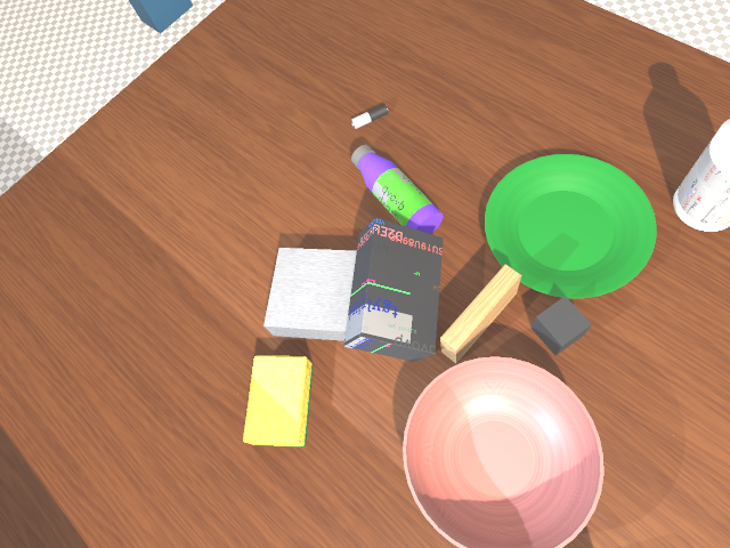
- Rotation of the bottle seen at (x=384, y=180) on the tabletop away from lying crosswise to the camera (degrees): 54 degrees
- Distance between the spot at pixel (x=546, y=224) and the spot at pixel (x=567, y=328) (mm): 142 millimeters
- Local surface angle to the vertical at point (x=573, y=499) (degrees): 36 degrees
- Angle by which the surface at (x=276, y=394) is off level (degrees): 0 degrees
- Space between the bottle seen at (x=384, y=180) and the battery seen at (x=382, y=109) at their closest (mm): 52 millimeters
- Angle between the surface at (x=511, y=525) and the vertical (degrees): 51 degrees
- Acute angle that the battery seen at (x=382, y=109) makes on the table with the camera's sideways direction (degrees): 24 degrees
